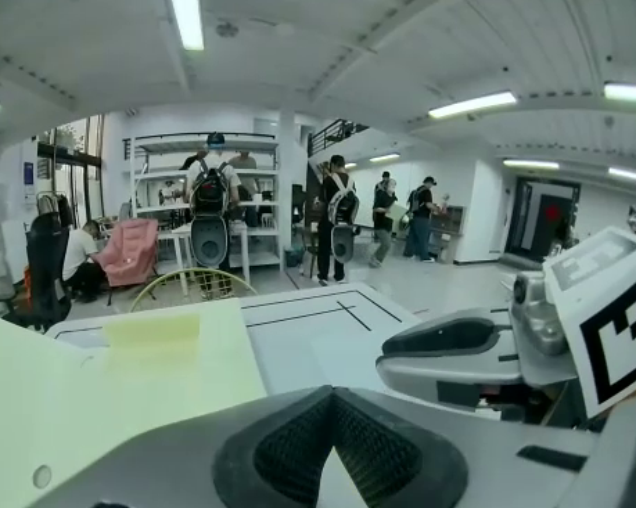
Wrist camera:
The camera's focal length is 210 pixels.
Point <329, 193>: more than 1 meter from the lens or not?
Yes
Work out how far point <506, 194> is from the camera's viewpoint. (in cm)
427.5 centimeters from the camera.
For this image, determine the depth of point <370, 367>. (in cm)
I'd estimate 26.1 centimeters.
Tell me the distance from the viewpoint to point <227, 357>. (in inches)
It's 8.0 inches away.
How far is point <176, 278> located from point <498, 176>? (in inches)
Looks like 267.4 inches.
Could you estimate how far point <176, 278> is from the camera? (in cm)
Maybe 262.2 centimeters.
